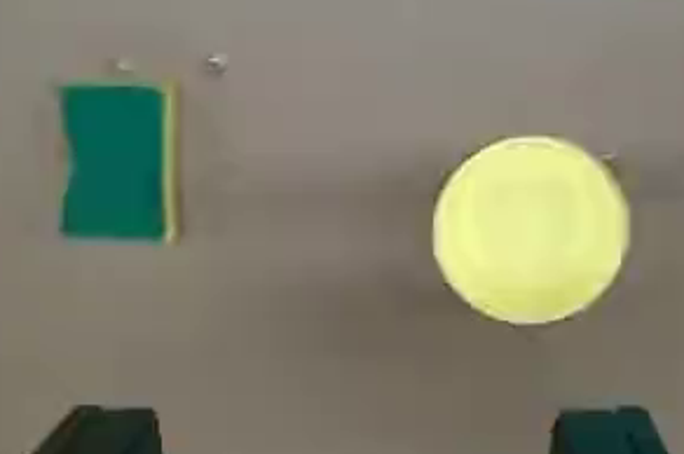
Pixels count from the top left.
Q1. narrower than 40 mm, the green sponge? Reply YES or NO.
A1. NO

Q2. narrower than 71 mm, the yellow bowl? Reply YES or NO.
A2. NO

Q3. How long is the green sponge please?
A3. Looks like 104 mm.

